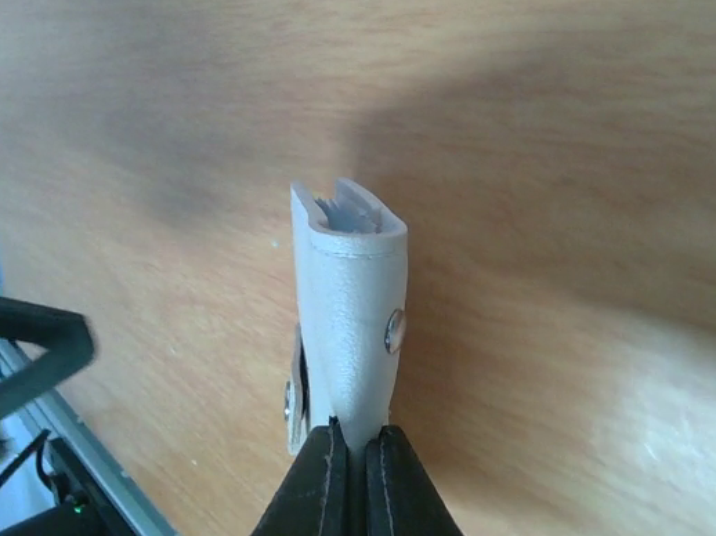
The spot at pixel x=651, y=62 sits 4 in from the camera.
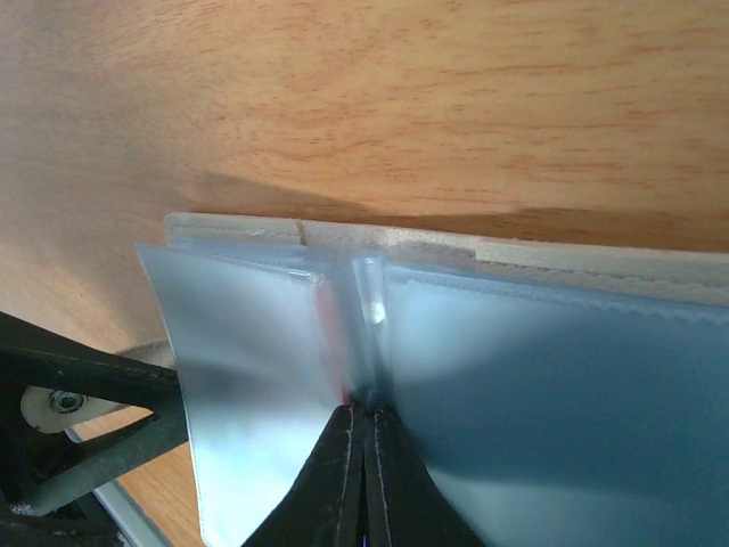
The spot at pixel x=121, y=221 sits 6 in from the camera.
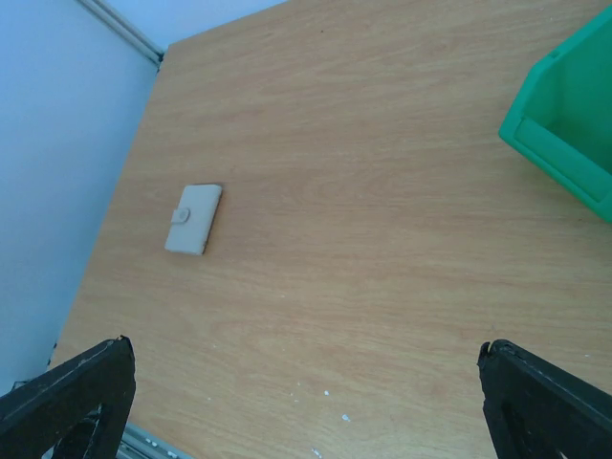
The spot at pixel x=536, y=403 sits 3 in from the camera.
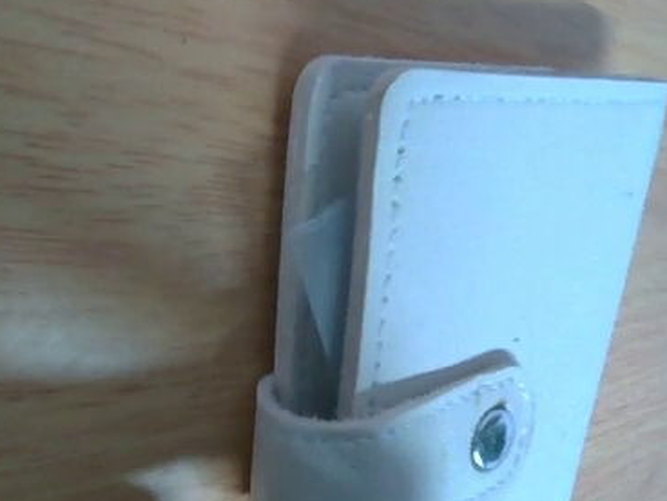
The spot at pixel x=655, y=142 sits 5 in from the camera.
